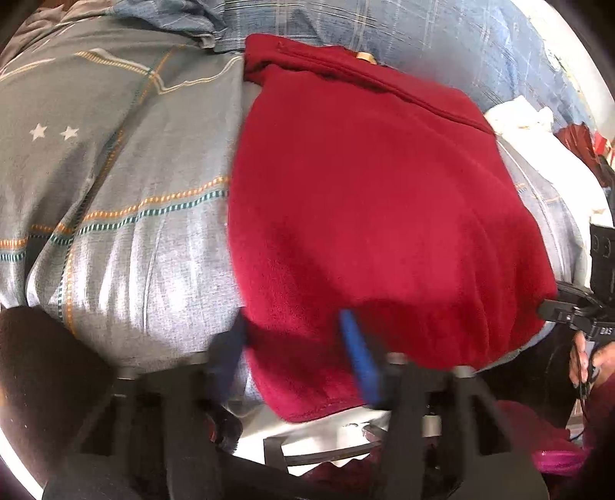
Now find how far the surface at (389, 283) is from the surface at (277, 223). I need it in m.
Just about 0.069 meters.
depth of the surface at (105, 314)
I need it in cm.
About 10.3 centimeters.
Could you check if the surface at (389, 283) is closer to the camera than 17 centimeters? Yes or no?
yes
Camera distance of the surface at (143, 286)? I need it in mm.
It's about 115 millimeters away.
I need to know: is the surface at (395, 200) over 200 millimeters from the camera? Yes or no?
no
